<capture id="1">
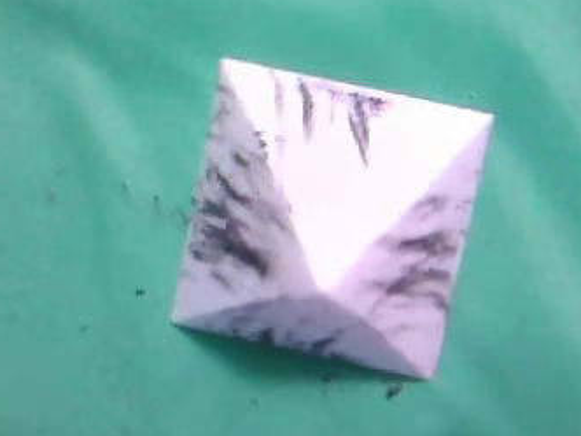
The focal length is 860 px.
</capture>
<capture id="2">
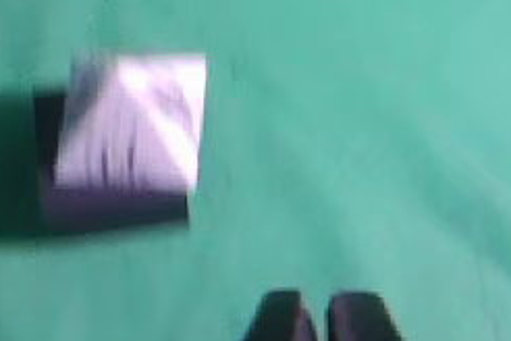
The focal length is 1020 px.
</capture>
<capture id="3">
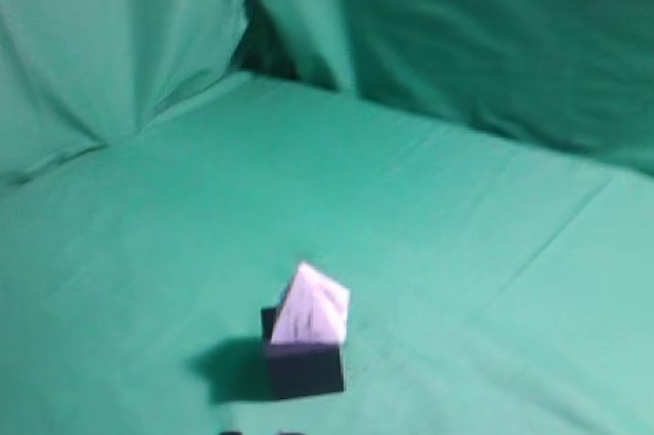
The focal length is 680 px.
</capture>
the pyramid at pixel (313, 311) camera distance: 0.530 m
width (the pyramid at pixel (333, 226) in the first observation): 0.060 m
